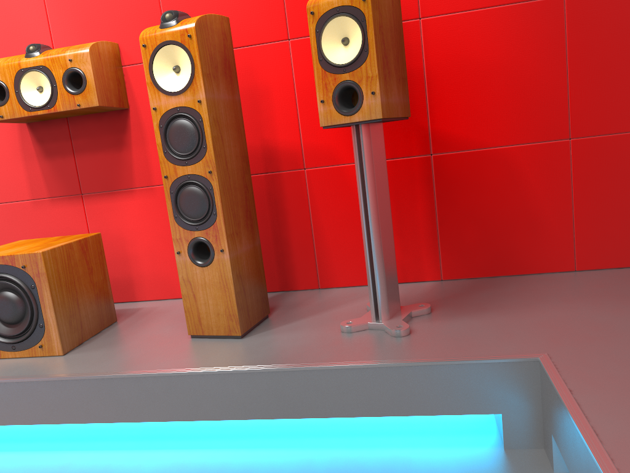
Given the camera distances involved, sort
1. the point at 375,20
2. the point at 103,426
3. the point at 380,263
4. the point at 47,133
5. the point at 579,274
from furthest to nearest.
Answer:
1. the point at 47,133
2. the point at 579,274
3. the point at 103,426
4. the point at 380,263
5. the point at 375,20

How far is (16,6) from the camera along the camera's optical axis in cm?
228

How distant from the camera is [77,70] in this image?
6.67 ft

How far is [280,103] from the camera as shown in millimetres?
2159

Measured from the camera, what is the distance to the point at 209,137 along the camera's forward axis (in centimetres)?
167

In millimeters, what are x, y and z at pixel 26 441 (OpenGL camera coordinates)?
(-951, -675, -1800)

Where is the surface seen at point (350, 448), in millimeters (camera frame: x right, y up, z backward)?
(99, -593, -1527)

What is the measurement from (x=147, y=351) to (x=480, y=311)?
1.09 metres

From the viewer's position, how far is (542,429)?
1408mm

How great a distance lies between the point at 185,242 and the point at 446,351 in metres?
0.89

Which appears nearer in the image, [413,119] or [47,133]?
[413,119]

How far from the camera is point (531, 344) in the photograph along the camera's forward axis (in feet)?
4.80

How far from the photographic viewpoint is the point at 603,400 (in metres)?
1.14

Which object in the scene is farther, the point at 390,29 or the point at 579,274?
the point at 579,274

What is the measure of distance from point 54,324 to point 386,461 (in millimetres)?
1158

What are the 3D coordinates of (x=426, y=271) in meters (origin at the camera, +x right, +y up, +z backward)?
(0.44, -0.14, -2.18)

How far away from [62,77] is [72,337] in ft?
3.18

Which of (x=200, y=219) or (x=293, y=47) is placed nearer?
(x=200, y=219)

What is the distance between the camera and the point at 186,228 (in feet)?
5.80

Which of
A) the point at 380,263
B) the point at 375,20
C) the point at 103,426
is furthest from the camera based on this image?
the point at 103,426

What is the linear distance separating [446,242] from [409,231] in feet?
0.50

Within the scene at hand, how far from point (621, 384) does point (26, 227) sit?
237 cm

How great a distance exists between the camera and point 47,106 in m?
2.09
